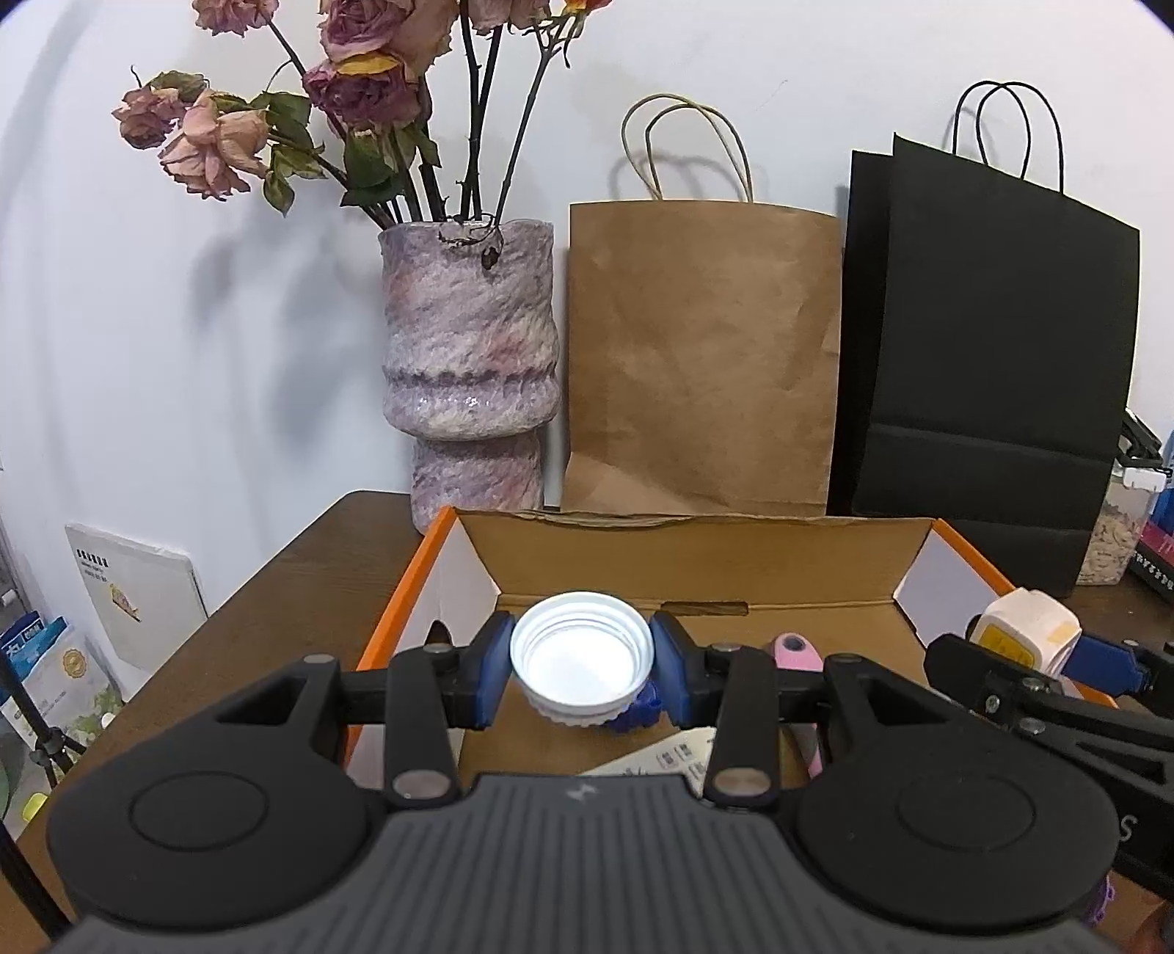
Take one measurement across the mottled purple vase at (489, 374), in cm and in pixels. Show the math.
True size: about 12.3 cm
Endpoints: (386, 377), (556, 373)
Size in the image = sqrt((556 - 386)^2 + (377 - 373)^2) = 170 px
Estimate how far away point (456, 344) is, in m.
0.338
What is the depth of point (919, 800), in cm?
4.9
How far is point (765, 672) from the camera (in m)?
0.092
